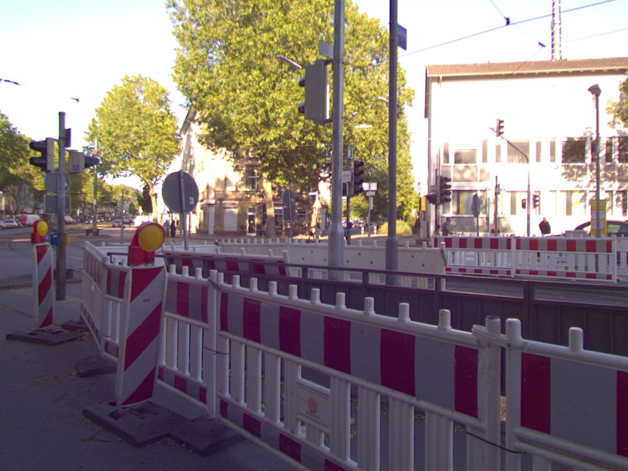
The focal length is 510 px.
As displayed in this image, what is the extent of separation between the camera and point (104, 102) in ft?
216

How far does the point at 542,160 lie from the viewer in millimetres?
36556

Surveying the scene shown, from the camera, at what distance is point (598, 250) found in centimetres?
1085

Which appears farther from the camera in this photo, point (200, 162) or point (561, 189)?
point (200, 162)

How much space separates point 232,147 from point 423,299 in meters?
30.4

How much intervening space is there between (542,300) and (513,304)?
944mm

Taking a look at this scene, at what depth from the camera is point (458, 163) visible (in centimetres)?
4316

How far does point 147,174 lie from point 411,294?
54229 millimetres

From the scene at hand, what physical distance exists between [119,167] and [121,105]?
28.9ft

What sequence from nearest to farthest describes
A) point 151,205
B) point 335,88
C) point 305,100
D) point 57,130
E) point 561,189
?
1. point 335,88
2. point 305,100
3. point 57,130
4. point 561,189
5. point 151,205

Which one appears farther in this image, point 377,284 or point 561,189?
point 561,189

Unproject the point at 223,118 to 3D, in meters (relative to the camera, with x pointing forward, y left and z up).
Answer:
(35.98, 6.46, 8.09)

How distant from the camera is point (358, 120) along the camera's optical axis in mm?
45315

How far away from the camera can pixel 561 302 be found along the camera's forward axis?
9.71 m

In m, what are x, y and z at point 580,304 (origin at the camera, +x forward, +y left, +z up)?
(9.46, -4.94, -1.23)

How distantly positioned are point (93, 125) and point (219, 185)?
21.6 m

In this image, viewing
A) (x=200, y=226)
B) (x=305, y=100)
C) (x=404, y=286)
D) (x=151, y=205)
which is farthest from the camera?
(x=151, y=205)

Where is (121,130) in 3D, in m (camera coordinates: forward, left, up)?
(57.53, 21.77, 11.61)

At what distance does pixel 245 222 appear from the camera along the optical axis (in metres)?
53.5

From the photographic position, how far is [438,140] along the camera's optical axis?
37.9 meters

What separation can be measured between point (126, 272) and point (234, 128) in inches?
1211

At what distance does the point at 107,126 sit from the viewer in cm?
5861

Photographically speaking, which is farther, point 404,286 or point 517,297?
point 517,297
